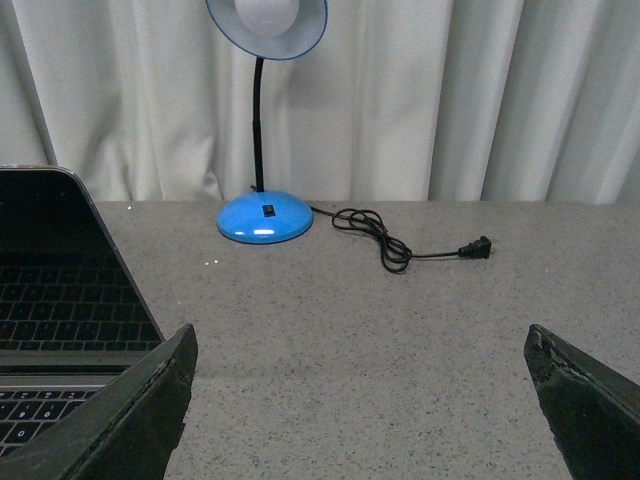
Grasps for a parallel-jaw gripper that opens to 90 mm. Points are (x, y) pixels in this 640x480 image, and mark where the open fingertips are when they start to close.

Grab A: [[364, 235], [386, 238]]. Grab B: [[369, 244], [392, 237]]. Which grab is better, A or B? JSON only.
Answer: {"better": "B", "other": "finger_hits_object"}

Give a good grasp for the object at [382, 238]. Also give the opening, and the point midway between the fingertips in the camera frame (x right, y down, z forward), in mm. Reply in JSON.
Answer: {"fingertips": [[372, 255], [408, 244]], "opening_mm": 59, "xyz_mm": [94, 7, 531]}

